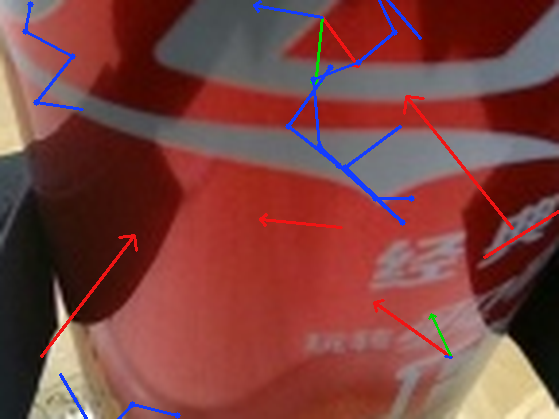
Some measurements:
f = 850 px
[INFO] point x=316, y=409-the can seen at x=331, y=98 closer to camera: the can seen at x=331, y=98
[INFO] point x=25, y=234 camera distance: 0.087 m
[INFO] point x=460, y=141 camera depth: 0.058 m
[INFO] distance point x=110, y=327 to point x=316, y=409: 0.022 m
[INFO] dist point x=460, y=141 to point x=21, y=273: 0.049 m
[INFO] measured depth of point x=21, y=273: 0.085 m
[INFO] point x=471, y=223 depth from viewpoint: 0.066 m
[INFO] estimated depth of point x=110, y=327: 0.084 m
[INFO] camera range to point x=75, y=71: 0.059 m
